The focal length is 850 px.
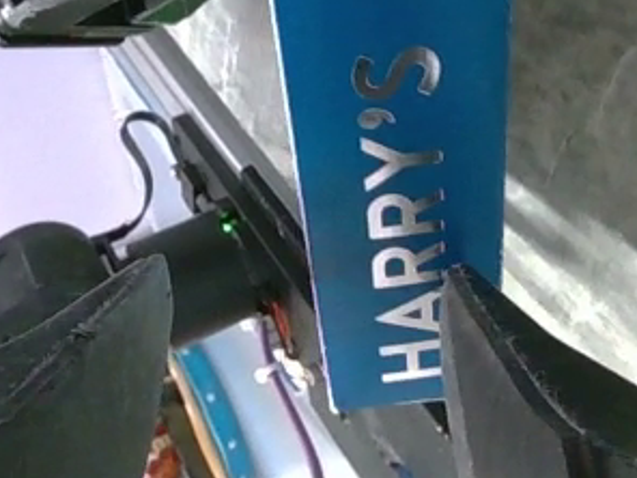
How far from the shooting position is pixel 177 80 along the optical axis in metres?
0.508

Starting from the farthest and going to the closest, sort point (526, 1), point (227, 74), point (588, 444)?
point (227, 74), point (526, 1), point (588, 444)

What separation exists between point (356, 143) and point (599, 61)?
6.5cm

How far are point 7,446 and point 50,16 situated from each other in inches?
6.85

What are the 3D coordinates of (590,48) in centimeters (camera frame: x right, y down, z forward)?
(5.7, -4.0, 17.3)

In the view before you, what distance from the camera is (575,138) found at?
190 mm

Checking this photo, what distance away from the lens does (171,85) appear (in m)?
0.524

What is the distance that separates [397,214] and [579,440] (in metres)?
0.077

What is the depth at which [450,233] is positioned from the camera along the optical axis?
151mm

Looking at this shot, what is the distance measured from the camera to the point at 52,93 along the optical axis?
0.686 m

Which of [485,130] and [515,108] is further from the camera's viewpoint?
[515,108]

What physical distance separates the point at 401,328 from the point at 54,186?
63.0 centimetres

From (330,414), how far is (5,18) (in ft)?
0.977

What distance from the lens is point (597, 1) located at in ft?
0.542

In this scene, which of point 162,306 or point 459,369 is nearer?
point 459,369

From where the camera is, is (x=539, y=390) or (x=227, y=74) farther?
(x=227, y=74)

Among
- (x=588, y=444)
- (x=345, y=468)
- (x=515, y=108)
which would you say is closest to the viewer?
(x=588, y=444)

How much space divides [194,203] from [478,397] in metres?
0.410

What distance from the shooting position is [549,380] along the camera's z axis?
9.1cm

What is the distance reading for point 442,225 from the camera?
5.89 inches

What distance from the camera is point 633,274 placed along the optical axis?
0.191 metres

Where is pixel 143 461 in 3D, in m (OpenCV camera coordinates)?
(-0.027, 0.034, 0.134)

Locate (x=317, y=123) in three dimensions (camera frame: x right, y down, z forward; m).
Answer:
(0.000, -0.019, 0.137)
